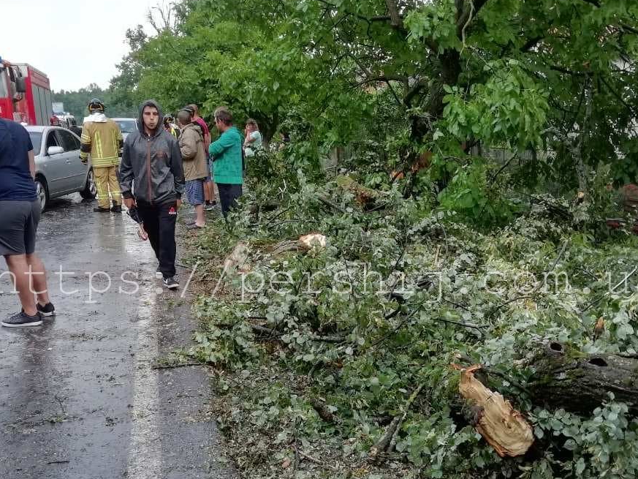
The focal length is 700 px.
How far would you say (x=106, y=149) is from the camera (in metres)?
12.2

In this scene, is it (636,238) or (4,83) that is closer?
(636,238)

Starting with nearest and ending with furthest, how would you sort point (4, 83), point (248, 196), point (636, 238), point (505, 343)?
point (505, 343) → point (636, 238) → point (248, 196) → point (4, 83)

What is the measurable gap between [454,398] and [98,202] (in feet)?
37.2

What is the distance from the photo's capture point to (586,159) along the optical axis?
9.66 meters

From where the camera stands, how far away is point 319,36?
32.2 ft

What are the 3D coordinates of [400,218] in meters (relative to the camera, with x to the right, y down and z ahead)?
(0.89, -0.23, 7.63)

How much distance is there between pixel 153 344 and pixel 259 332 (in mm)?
886

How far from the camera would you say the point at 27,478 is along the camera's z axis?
365 centimetres

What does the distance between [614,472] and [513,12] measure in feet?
24.0

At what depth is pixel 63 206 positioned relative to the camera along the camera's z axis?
603 inches

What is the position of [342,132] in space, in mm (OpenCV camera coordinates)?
(356, -1610, 10669)

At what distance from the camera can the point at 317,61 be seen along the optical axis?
402 inches

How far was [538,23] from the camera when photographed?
896 centimetres

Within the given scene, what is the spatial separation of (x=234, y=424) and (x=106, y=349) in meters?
1.85

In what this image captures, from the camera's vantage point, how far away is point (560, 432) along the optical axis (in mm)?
3278

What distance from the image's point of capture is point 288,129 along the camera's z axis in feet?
37.9

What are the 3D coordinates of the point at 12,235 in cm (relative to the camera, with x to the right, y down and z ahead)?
(-258, -3, 590)

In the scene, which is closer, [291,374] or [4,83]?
[291,374]

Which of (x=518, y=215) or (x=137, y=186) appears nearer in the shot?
(x=137, y=186)

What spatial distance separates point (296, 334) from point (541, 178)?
6.37 metres

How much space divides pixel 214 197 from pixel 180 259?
7203 millimetres

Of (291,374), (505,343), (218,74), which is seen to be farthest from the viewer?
(218,74)
